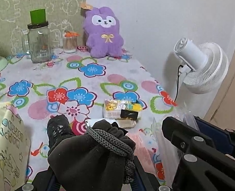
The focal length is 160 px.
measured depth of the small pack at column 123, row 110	0.293 m
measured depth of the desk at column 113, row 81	0.436 m
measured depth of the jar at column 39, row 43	0.458 m
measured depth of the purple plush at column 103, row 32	0.537 m
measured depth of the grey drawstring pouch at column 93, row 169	0.085 m
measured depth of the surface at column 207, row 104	1.279 m
